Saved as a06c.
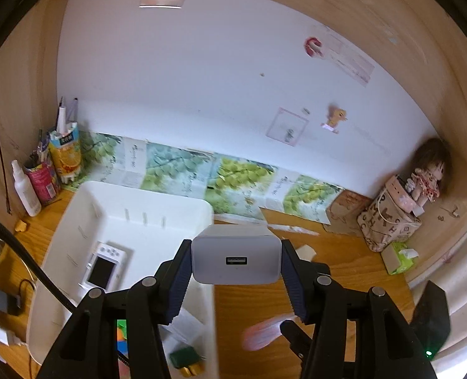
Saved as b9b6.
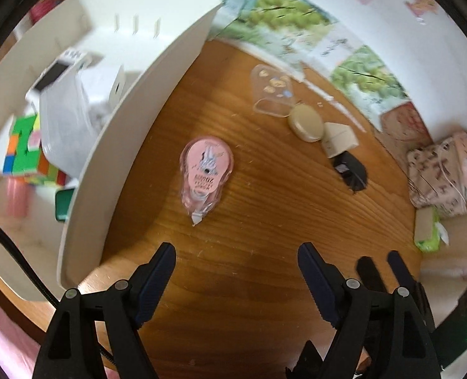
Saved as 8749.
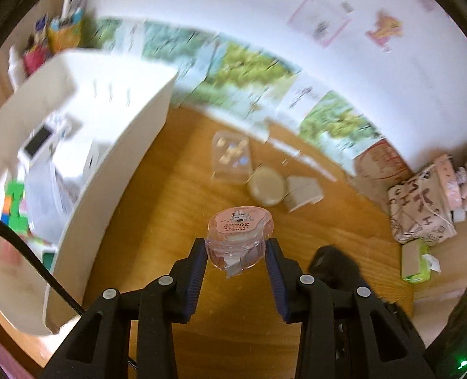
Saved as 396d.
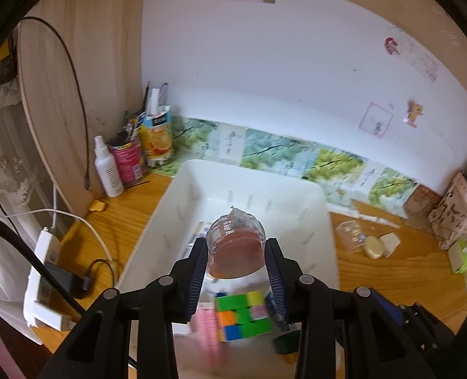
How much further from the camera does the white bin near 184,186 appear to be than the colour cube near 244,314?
About 0.145 m.
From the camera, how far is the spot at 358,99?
About 0.307 m.
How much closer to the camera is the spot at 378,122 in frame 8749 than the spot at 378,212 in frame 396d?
0.122 m.
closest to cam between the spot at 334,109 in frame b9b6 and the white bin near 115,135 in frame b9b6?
The white bin near 115,135 in frame b9b6.
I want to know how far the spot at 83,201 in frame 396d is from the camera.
About 0.300 m.
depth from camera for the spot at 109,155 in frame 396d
About 0.309 m.
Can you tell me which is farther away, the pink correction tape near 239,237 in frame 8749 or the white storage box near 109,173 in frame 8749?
The white storage box.
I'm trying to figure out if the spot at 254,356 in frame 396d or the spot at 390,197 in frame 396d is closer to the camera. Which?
The spot at 254,356 in frame 396d.
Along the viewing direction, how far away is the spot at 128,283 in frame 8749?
About 0.160 m.
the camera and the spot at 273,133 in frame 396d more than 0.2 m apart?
Yep.
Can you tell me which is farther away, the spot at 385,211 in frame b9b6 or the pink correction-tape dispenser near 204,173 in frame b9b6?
The spot at 385,211 in frame b9b6.
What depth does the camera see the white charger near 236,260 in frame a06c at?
About 0.100 m.
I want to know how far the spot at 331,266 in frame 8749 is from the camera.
About 0.128 m.
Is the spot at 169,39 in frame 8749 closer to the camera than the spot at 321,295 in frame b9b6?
Nope.
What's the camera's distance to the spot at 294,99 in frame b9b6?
About 0.243 m.
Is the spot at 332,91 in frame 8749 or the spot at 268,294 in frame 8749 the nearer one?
The spot at 268,294 in frame 8749.
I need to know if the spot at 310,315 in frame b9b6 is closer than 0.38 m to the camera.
Yep.
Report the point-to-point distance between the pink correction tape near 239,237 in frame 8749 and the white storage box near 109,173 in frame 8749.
About 0.120 m.
